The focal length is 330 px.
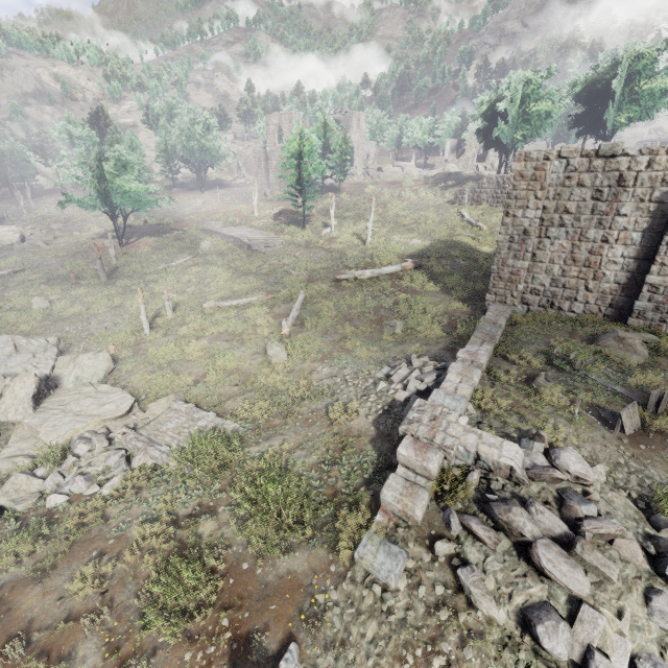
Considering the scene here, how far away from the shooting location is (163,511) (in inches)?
305

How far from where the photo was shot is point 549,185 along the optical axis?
1260 cm

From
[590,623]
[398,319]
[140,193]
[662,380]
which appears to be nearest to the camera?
[590,623]

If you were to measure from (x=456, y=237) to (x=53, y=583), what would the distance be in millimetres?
27360

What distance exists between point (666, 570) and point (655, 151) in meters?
12.2

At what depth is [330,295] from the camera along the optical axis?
738 inches

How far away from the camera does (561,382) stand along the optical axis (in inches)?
392

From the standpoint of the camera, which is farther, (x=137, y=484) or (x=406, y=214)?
(x=406, y=214)

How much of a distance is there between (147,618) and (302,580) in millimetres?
2560

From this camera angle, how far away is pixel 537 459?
7.16m

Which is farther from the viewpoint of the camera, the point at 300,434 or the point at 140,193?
the point at 140,193

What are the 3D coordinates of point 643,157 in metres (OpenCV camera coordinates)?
(10.18, -5.82, 10.98)

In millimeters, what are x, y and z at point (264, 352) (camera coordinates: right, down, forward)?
(-3005, 791, 14461)

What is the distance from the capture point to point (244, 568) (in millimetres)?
6434

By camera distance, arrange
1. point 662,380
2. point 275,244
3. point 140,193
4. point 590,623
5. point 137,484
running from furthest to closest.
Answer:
point 140,193 > point 275,244 > point 662,380 > point 137,484 > point 590,623

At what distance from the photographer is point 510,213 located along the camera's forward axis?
13.4 meters

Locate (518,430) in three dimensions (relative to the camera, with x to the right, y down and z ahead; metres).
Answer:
(4.66, 2.44, 8.45)

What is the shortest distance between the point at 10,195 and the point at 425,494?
110964 millimetres

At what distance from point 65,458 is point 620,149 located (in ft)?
65.9

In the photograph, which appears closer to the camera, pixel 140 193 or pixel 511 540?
pixel 511 540

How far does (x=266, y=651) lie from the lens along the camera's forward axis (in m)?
5.38

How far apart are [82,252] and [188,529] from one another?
39.0 metres

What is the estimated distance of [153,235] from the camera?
40.4 metres
